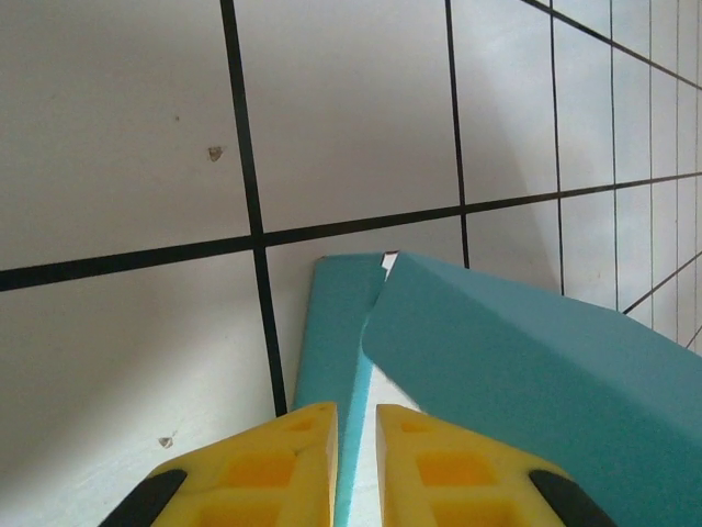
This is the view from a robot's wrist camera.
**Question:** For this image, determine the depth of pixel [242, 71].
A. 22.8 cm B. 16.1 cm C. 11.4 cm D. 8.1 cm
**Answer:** C. 11.4 cm

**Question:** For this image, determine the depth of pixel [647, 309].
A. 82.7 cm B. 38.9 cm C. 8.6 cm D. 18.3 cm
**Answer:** B. 38.9 cm

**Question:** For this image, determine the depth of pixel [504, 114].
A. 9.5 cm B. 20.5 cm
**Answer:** B. 20.5 cm

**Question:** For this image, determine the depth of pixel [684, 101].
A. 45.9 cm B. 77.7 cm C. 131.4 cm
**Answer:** A. 45.9 cm

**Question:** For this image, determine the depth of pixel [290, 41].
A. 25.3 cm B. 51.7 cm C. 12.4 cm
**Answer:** C. 12.4 cm

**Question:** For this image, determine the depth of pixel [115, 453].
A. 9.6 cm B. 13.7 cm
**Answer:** A. 9.6 cm

